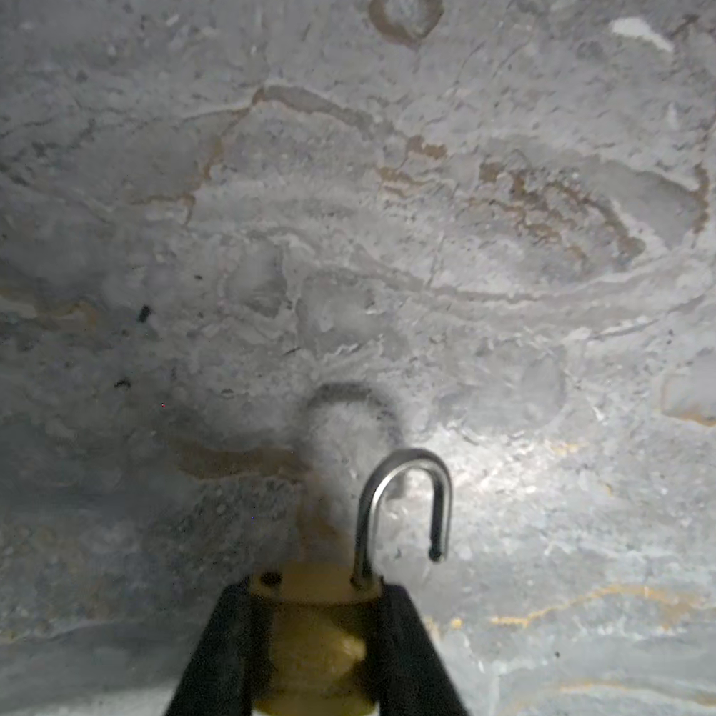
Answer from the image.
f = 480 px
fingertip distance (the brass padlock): 12 mm
